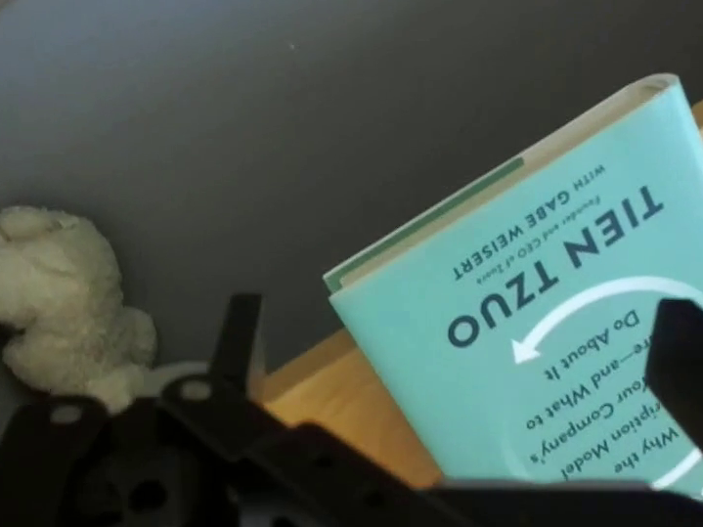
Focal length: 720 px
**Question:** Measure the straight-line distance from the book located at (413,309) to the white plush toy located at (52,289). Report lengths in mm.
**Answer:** Around 263 mm.

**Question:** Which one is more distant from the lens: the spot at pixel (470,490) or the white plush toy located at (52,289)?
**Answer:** The white plush toy located at (52,289).

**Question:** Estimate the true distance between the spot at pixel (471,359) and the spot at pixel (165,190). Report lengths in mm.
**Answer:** Around 294 mm.

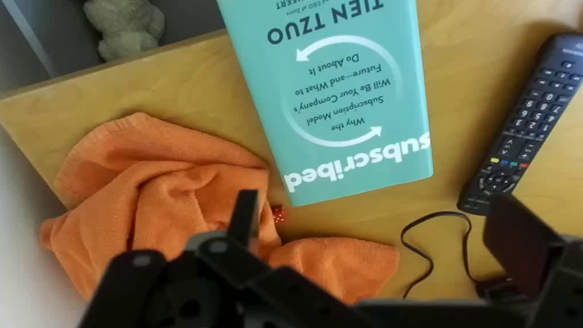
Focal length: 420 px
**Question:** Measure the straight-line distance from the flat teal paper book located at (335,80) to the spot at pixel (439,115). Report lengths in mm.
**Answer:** Around 129 mm.

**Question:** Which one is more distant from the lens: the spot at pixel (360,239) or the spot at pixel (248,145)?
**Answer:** The spot at pixel (360,239).

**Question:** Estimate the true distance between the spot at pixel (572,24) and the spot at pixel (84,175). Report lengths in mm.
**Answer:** Around 520 mm.

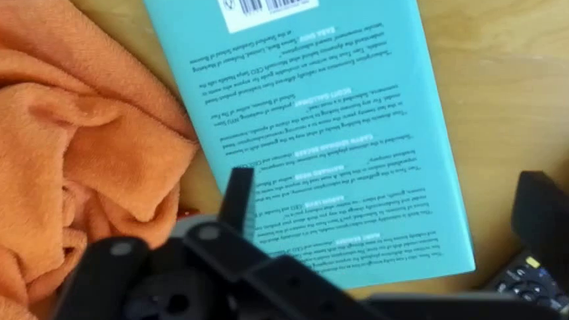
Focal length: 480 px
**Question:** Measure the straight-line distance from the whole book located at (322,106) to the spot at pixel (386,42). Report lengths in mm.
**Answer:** Around 55 mm.

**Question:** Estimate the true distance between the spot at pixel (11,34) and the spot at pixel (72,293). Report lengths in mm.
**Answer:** Around 310 mm.

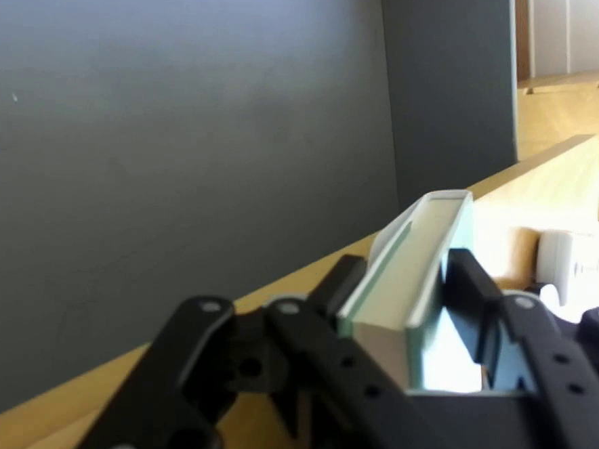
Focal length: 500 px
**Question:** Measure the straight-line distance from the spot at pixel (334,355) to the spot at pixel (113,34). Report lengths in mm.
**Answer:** Around 356 mm.

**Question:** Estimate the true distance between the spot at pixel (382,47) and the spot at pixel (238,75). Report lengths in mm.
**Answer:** Around 237 mm.

